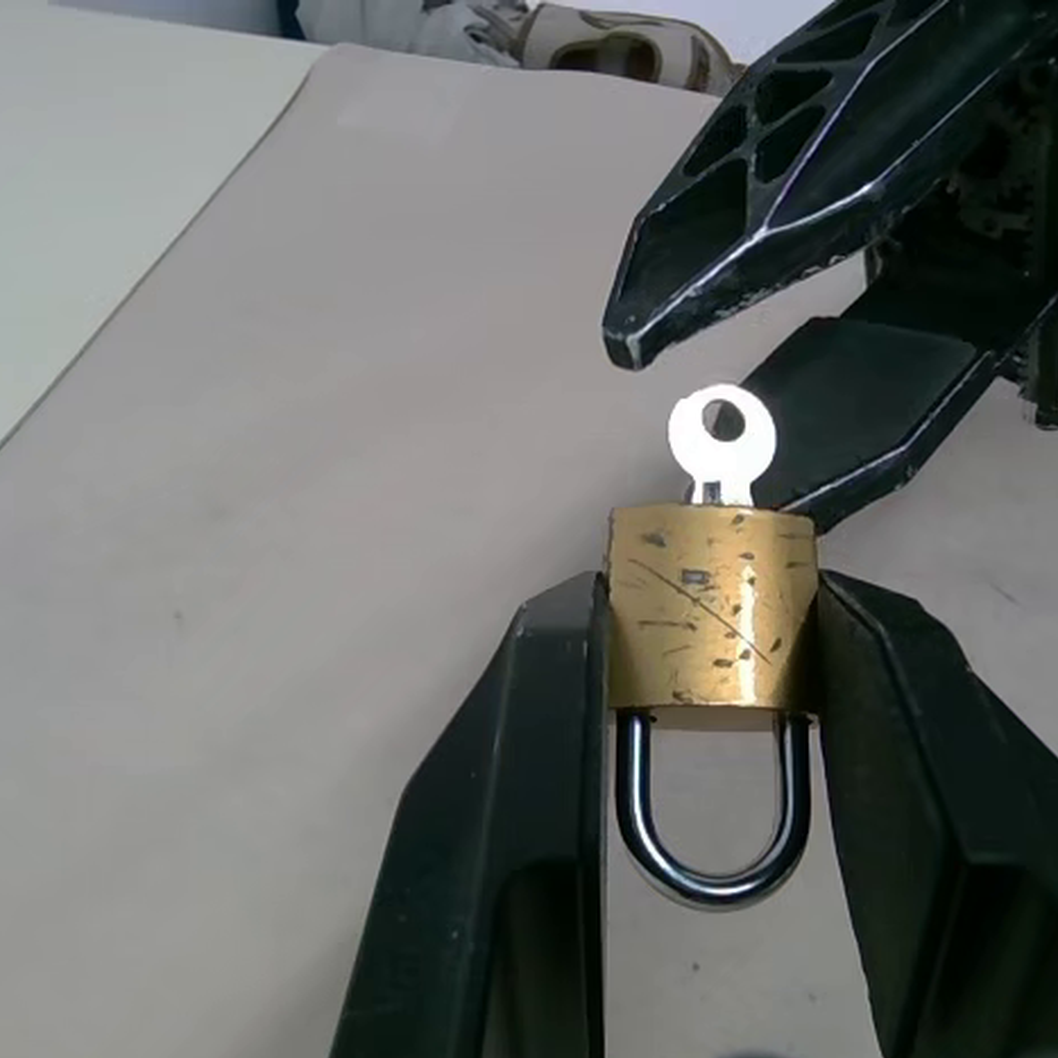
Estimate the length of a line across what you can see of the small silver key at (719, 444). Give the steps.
True span ~ 1.3 cm
Opposite edges: (669, 444), (775, 444)
Span in the image = 775 - 669 = 106 px
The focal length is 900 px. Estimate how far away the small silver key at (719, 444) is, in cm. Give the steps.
Depth = focal length * true span / span in the image = 900 * 1.3 / 106 = 11.0 cm
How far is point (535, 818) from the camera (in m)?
0.065
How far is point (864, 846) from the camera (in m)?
0.079
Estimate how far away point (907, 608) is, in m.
0.088
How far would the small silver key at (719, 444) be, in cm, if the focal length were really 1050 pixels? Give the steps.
Depth = focal length * true span / span in the image = 1050 * 1.3 / 106 = 12.9 cm
